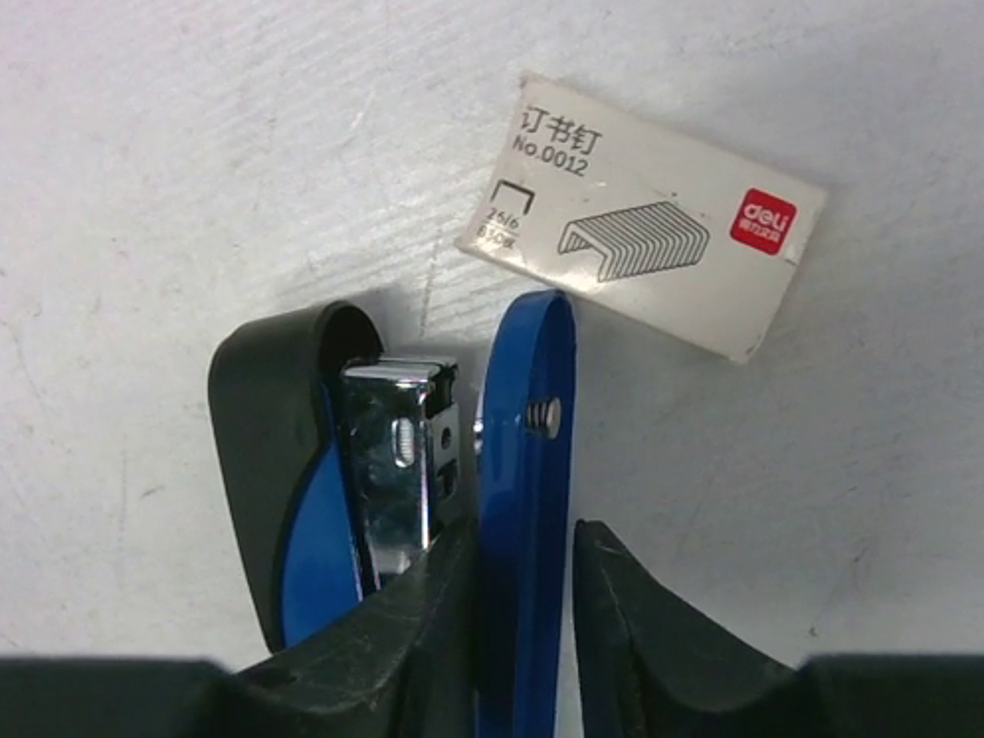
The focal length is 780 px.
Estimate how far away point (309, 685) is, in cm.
7.0
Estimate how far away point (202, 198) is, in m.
0.156
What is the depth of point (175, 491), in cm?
17.6
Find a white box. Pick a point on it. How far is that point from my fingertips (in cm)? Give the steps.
Where the fingertips would meet: at (527, 536), depth ≈ 14.9 cm
White box: at (680, 234), depth ≈ 12.5 cm
Ahead = object depth - fingertip depth = 12.5 - 14.9 = -2.4 cm
Right of the fingertips ≈ 2.5 cm
Down from the fingertips ≈ -5.2 cm
Distance = sqrt(ahead^2 + right^2 + down^2) = sqrt((-2.4)^2 + 2.5^2 + (-5.2)^2) = 6.2 cm
